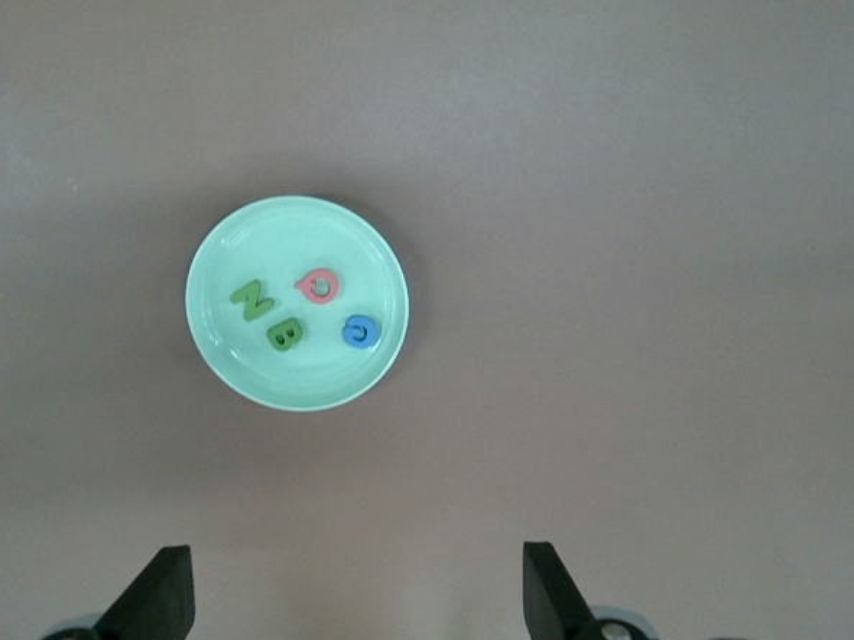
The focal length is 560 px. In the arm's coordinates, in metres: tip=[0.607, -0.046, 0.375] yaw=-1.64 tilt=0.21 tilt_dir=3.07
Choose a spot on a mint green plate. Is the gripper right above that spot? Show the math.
Mint green plate: pixel (298, 239)
Spot straight below the gripper: (378, 285)
Gap right in the image ~ -0.071 m
Gap up in the image ~ 0.043 m
Image right, in the arm's axes = (cos(yaw), sin(yaw)) = (cos(-1.64), sin(-1.64)) = (-0.069, -0.998)
Image up, in the arm's axes = (-sin(yaw), cos(yaw)) = (0.998, -0.069)
Move = gap right * image right + gap up * image up = -0.071 * (-0.069, -0.998) + 0.043 * (0.998, -0.069) = (0.048, 0.068) m
Goal = tip + move = (0.607, -0.046) + (0.048, 0.068) = (0.655, 0.022) m
Distance to move = sqrt(0.048**2 + 0.068**2) = 0.083 m
Lined up (within 0.02 m)? 0.083 >= 0.02, so no
